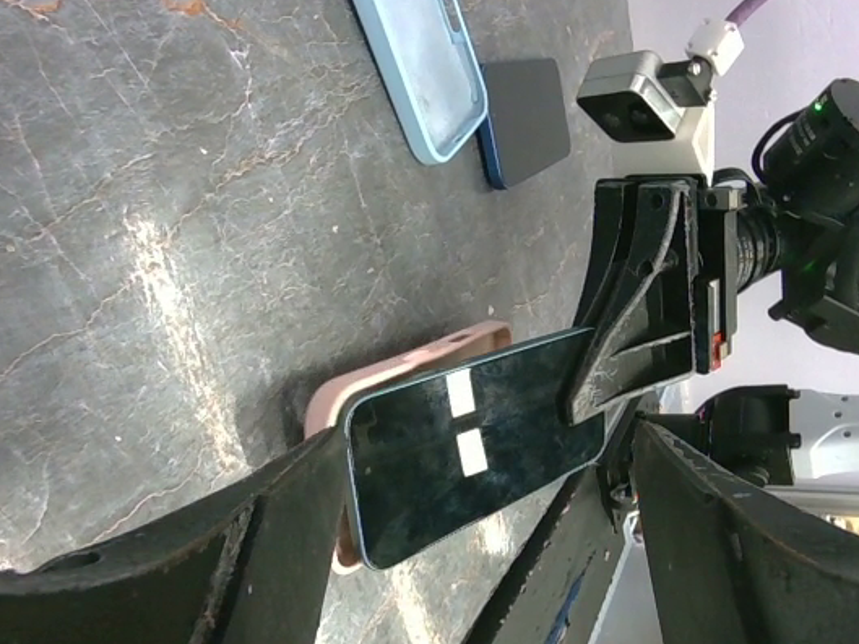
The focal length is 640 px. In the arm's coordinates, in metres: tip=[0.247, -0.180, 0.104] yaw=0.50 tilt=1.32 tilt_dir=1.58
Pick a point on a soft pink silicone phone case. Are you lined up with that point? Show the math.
Soft pink silicone phone case: pixel (484, 338)
Where the gripper would land if lowered vertically: (205, 442)
Offset right in the image ≈ 0.137 m
Offset up in the image ≈ 0.051 m
Image right, in the arm's axes = (cos(yaw), sin(yaw)) = (cos(0.50), sin(0.50)) = (0.878, 0.479)
Image up, in the arm's axes = (-sin(yaw), cos(yaw)) = (-0.479, 0.878)
Move = offset right × image right + offset up × image up = 0.137 × (0.878, 0.479) + 0.051 × (-0.479, 0.878) = (0.096, 0.110) m
Goal = tip + move = (0.247, -0.180) + (0.096, 0.110) = (0.343, -0.070) m
Length of the move = √(0.096² + 0.110²) = 0.146 m
Lined up (within 0.02 m)? 0.146 ≥ 0.02, so no
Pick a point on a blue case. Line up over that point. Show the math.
Blue case: pixel (406, 5)
Where the gripper would land if lowered vertically: (205, 442)
Offset right in the image ≈ 0.084 m
Offset up in the image ≈ 0.202 m
Image right, in the arm's axes = (cos(yaw), sin(yaw)) = (cos(0.50), sin(0.50)) = (0.878, 0.479)
Image up, in the arm's axes = (-sin(yaw), cos(yaw)) = (-0.479, 0.878)
Move = offset right × image right + offset up × image up = 0.084 × (0.878, 0.479) + 0.202 × (-0.479, 0.878) = (-0.023, 0.218) m
Goal = tip + move = (0.247, -0.180) + (-0.023, 0.218) = (0.224, 0.038) m
Length of the move = √((-0.023)² + 0.218²) = 0.219 m
Already lined up (within 0.02 m)? 0.219 ≥ 0.02, so no
